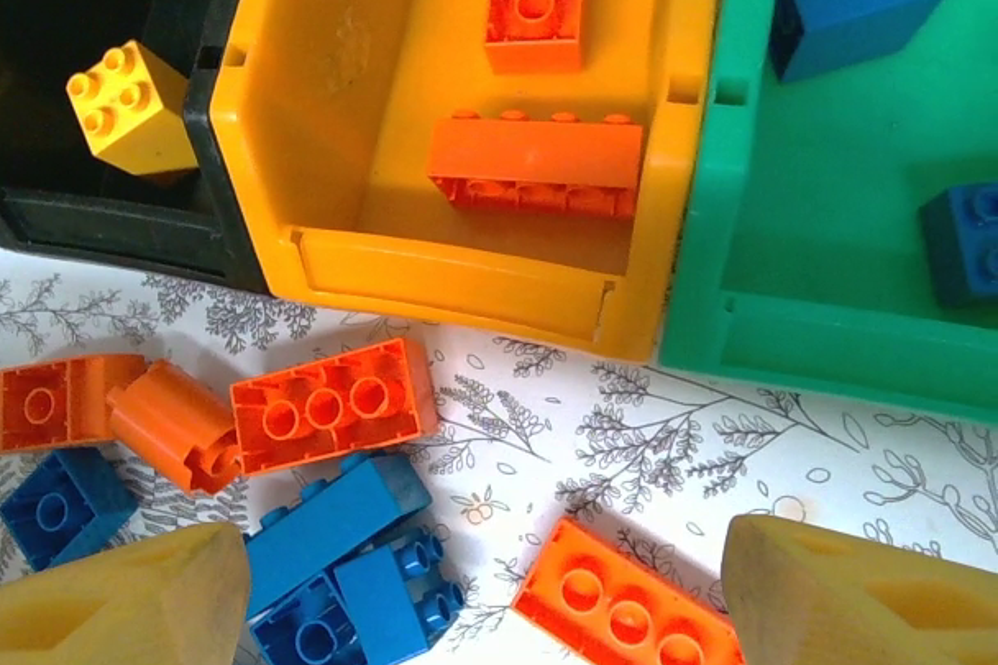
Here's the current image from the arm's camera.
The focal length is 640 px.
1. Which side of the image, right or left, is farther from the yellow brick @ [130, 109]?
right
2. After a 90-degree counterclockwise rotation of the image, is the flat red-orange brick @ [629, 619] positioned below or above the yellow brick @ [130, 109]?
above
